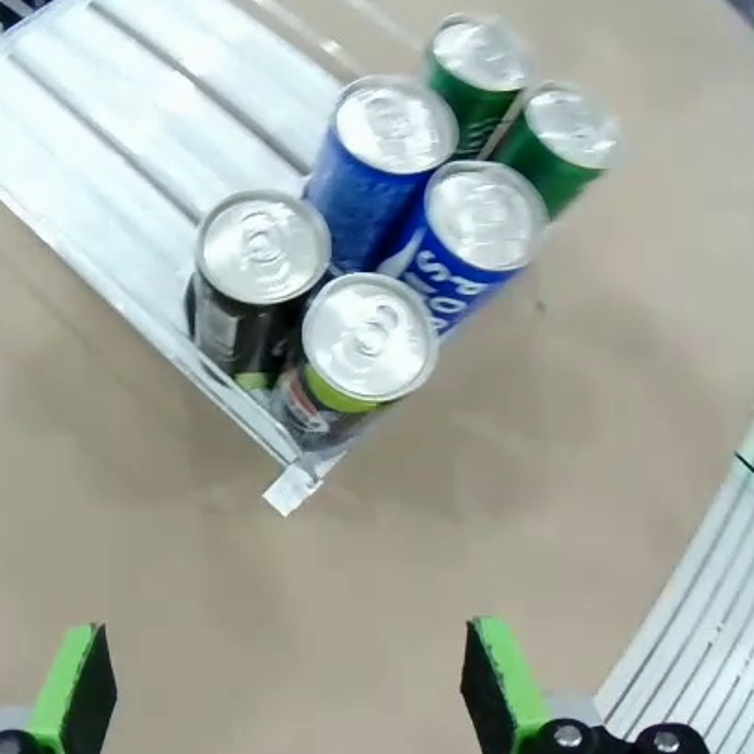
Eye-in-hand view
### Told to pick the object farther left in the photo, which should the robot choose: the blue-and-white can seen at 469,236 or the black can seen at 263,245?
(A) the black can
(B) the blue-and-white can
A

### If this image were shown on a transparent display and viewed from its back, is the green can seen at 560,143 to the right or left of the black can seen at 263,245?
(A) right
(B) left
B

